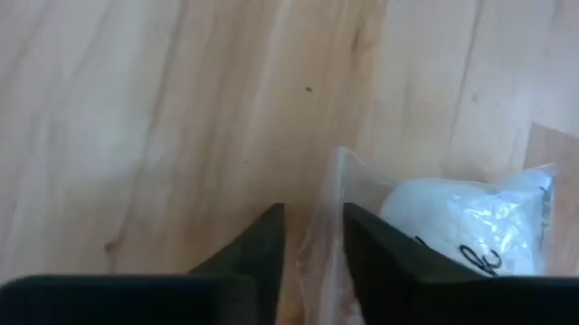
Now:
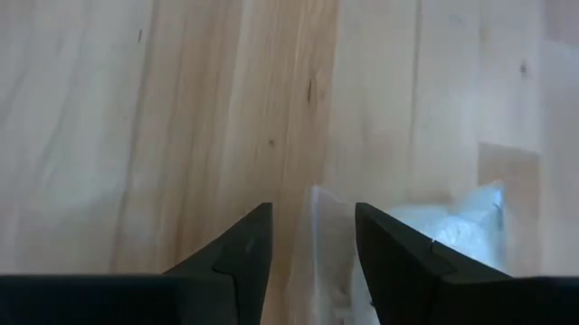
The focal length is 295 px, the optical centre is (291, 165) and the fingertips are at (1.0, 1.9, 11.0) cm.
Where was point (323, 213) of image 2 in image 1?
[349, 180]
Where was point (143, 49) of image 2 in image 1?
out of view
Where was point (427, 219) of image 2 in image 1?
[458, 195]
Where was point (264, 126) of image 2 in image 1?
[303, 72]
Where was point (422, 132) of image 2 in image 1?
[471, 106]
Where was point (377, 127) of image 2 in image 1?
[423, 88]
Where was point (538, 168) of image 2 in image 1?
out of view
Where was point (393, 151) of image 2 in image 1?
[436, 118]
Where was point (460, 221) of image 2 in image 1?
[498, 201]
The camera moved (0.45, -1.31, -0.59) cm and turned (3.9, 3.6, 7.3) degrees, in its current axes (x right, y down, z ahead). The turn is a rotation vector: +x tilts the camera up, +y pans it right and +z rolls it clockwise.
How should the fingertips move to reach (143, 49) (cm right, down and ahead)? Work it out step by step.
Same point in image 1: out of view, so can't triangulate
Estimated depth: about 11.2 cm
Right of the camera = (x - centre x) * depth / focal length = (143 - 291) * 11.2 / 295 = -5.6 cm
Down from the camera = (y - centre y) * depth / focal length = (49 - 165) * 11.2 / 295 = -4.4 cm
From the fingertips = (right, down, depth) - fingertips = (-5.6, -4.4, 11.2) - (1.0, 1.9, 11.0) = (-6.6, -6.3, 0.2) cm
Would closing now pinch that exact spot? no
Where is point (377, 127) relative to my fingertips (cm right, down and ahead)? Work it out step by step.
Same point in image 1: (423, 88)
Lens distortion: small
Without the rotation = (423, 88) rotated by (-3.9, -3.6, -7.3) degrees = (390, 96)
Disparity in y = 96 - 127 = -31 px
Pixels from centre = 96 - 165 = -69 px
Depth = (focal length * move down - pixels from centre * move ahead) / disparity = (295 * (-1.31) - (-69) * (-0.59)) / (-31) = (-386.45 - 40.71) / (-31) = -427.16 / (-31) = 13.8 cm
Right of the camera = (x - centre x) * depth / focal length = (377 - 291) * 13.8 / 295 = 4.0 cm
Down from the camera = (y - centre y) * depth / focal length = (127 - 165) * 13.8 / 295 = -1.8 cm
From the fingertips = (right, down, depth) - fingertips = (4.0, -1.8, 13.8) - (1.0, 1.9, 11.0) = (3.0, -3.7, 2.8) cm
Would closing now pinch that exact spot? no
